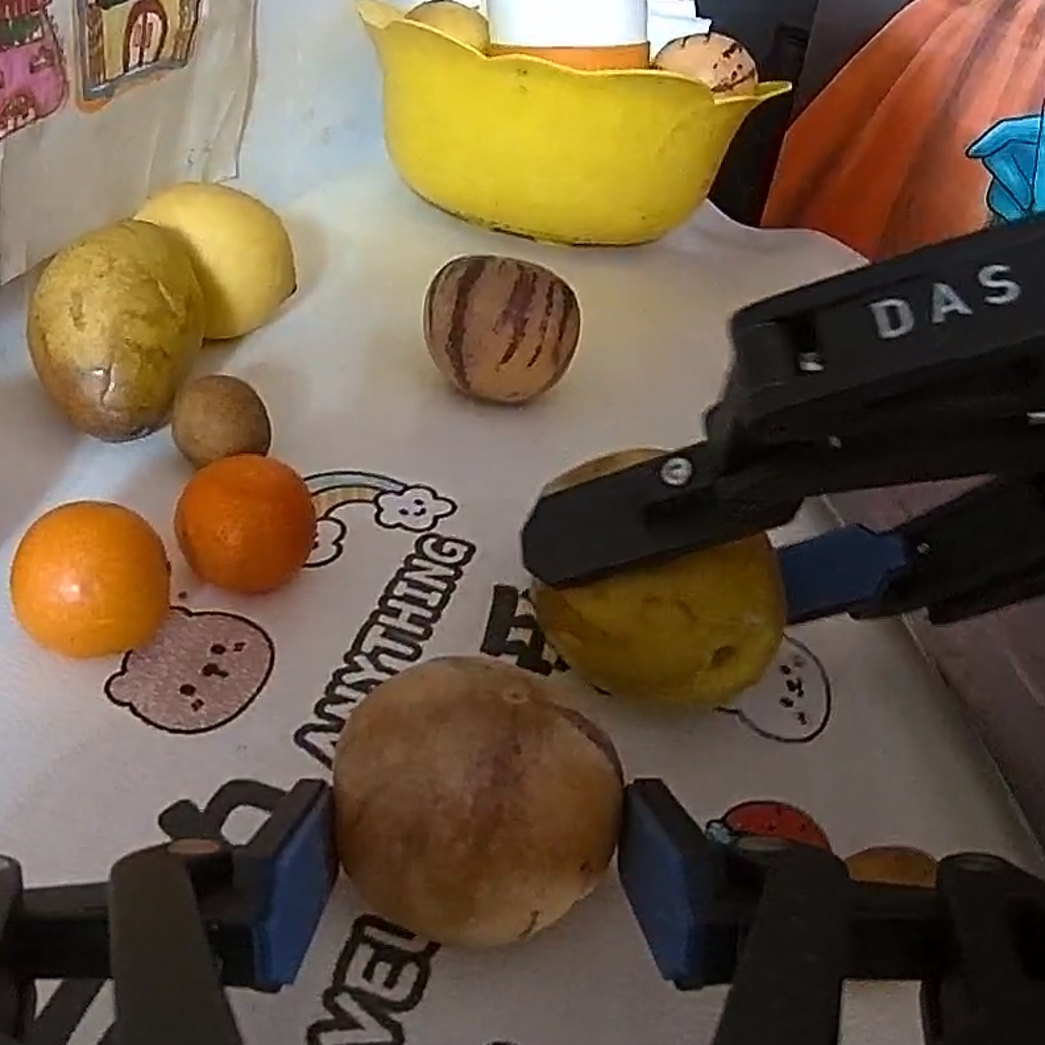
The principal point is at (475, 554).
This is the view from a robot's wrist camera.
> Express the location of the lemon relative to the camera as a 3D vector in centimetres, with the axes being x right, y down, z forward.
(-8.0, -9.9, 29.6)
